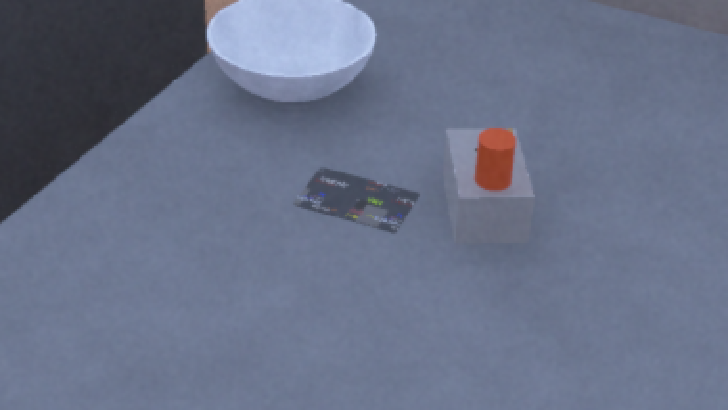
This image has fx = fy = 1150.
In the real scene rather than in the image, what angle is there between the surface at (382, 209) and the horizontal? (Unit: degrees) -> 0
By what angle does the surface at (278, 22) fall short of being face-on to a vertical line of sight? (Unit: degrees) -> 58
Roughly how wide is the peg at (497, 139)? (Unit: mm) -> 28
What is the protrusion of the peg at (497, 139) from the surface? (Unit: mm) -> 37
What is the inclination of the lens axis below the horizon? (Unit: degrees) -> 38
